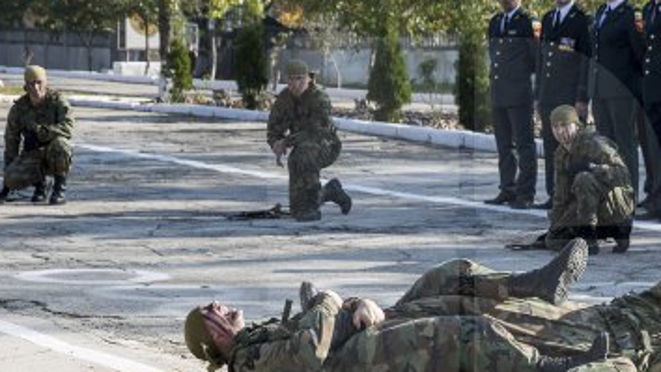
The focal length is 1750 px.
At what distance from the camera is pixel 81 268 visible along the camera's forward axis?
44.0 ft

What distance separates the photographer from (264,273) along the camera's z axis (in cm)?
1301

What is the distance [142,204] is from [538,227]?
4.58 m

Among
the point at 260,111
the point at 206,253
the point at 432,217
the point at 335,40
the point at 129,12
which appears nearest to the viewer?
the point at 206,253

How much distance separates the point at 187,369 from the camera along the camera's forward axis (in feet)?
30.6

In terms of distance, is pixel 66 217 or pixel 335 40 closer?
pixel 66 217

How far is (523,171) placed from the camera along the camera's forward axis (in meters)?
17.5

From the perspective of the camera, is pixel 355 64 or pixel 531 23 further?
pixel 355 64

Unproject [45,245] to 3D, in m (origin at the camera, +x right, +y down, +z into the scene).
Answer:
(-2.38, 0.50, 14.82)

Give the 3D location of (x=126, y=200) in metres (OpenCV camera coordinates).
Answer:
(-2.15, 0.16, 18.68)

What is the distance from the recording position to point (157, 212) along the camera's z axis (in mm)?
17593

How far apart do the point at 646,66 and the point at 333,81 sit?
105 feet

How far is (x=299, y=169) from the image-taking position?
16.6 m

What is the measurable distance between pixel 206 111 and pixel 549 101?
18.1 m

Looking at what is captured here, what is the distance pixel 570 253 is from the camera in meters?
8.61

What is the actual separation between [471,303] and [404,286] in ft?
11.7

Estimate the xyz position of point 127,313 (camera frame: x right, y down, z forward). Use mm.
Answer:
(-1286, 809, 11226)

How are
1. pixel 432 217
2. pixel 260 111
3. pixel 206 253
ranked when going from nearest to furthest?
1. pixel 206 253
2. pixel 432 217
3. pixel 260 111

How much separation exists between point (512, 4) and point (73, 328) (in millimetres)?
7793

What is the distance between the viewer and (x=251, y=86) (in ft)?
120

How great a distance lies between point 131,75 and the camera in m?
60.2

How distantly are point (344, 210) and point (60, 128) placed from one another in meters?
3.23

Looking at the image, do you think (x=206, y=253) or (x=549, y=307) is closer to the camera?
(x=549, y=307)
